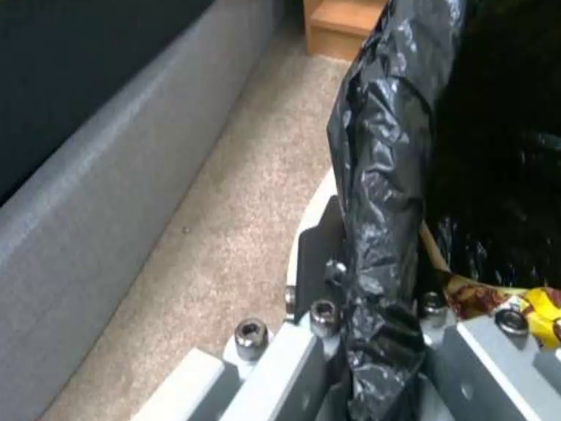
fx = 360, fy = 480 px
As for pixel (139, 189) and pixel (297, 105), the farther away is pixel (297, 105).
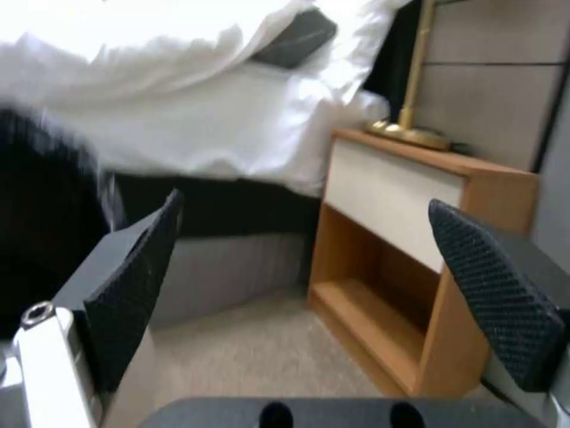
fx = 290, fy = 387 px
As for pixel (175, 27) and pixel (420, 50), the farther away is pixel (420, 50).
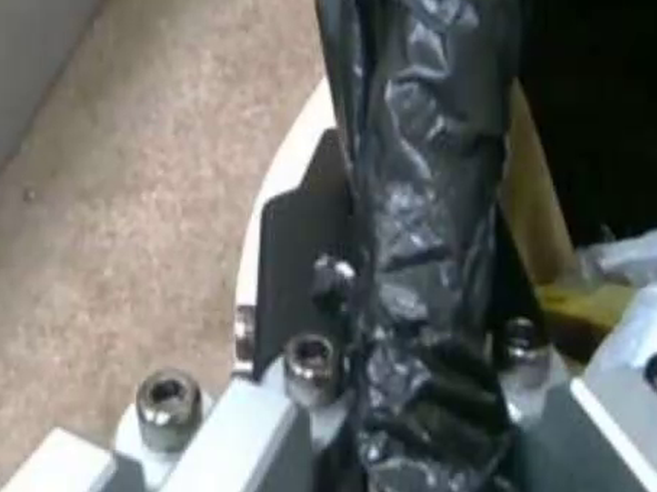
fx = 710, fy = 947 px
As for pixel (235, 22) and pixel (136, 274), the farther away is pixel (235, 22).
